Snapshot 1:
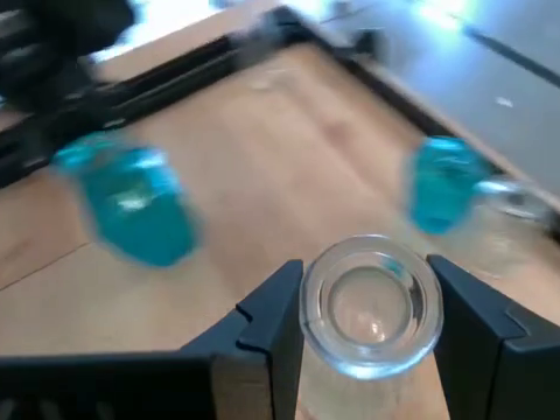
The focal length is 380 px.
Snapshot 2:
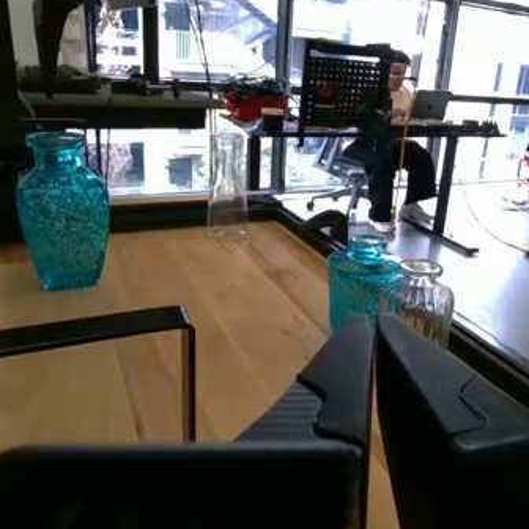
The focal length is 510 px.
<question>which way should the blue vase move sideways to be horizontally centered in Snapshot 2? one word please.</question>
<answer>right</answer>
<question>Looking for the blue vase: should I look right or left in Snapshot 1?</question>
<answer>left</answer>
